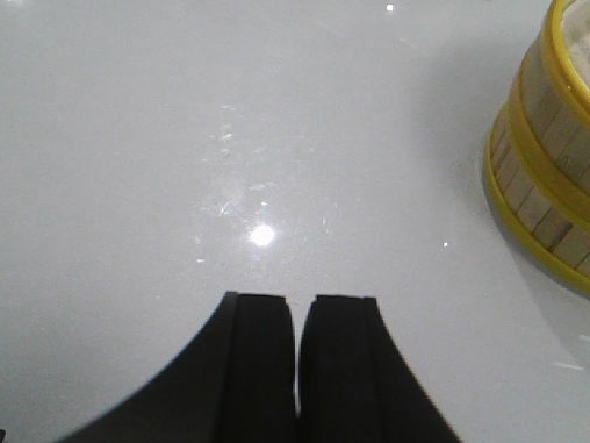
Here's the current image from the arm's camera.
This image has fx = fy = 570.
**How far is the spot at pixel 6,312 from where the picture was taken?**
I'd estimate 15 inches.

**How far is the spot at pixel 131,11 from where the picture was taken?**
I'd estimate 21 inches.

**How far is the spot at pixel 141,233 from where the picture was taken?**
I'd estimate 16 inches.

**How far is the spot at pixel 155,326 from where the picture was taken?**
I'd estimate 15 inches.

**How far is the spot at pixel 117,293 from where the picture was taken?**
I'd estimate 15 inches.

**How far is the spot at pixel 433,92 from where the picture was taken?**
I'd estimate 19 inches.

